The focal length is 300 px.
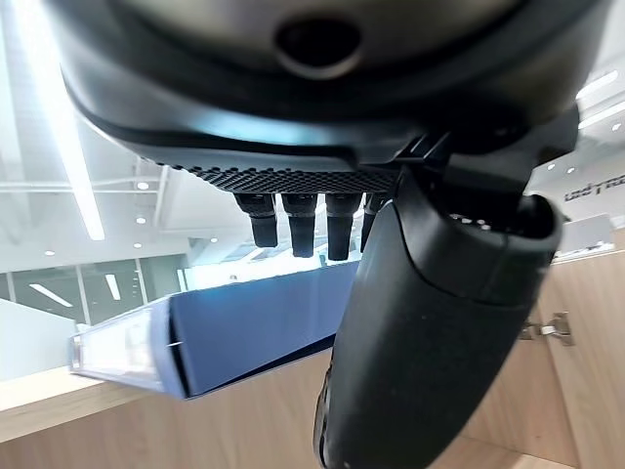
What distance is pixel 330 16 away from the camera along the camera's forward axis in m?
0.04

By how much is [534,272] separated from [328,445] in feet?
0.23

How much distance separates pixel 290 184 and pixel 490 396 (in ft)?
2.01

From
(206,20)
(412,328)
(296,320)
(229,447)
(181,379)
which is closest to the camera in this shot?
(206,20)

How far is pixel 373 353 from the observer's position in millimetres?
67

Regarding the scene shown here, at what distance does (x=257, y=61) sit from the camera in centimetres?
4.7

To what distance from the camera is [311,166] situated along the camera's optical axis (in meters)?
0.07

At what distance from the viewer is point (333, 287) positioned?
17.3cm

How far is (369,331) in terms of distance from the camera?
68 mm

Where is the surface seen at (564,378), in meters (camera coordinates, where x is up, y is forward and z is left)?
(-0.202, 0.448, -0.359)

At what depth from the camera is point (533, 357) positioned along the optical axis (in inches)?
19.02

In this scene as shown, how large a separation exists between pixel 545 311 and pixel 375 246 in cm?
53.4

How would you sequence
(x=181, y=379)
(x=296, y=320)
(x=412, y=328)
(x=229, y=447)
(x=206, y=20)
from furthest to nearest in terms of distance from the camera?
(x=229, y=447)
(x=296, y=320)
(x=181, y=379)
(x=412, y=328)
(x=206, y=20)

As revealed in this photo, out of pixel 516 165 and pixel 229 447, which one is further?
pixel 229 447

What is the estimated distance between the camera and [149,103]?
51 mm

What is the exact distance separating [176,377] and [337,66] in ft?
0.40

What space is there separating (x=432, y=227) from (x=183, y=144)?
0.05 m

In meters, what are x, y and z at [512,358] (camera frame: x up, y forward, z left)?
(-0.194, 0.509, -0.316)

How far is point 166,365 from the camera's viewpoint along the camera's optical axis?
0.398 ft

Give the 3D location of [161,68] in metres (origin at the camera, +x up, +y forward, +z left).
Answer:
(0.027, 0.046, 0.026)

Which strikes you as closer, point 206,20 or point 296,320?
point 206,20
